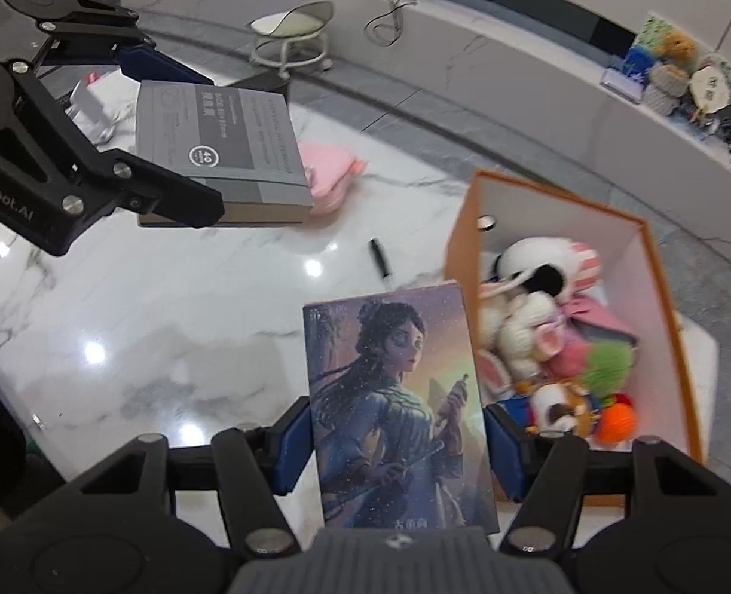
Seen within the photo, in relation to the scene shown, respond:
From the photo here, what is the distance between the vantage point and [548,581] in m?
0.042

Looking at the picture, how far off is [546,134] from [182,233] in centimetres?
132.9

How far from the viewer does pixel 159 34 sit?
1723mm

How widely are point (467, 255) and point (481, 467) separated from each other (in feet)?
0.985

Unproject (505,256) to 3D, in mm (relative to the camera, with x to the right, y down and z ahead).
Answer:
(145, -43, 452)

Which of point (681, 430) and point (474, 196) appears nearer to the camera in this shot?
point (681, 430)

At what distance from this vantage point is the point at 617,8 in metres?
1.132

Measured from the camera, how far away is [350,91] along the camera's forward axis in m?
1.477

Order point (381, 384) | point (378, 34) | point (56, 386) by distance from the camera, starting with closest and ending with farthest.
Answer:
1. point (381, 384)
2. point (56, 386)
3. point (378, 34)

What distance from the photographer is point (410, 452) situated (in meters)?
0.122

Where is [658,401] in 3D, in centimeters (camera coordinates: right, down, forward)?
(27.1, 9.7, 34.5)

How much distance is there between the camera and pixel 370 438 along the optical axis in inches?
4.90

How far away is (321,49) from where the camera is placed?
151.2cm

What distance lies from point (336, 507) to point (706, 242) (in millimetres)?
1696

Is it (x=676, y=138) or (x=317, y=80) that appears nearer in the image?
(x=676, y=138)

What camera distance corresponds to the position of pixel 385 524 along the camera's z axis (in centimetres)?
11.4

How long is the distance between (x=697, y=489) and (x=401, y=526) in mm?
79

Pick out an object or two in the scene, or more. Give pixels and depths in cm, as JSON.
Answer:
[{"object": "glossy marble table", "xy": [171, 333], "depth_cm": 40.7}]
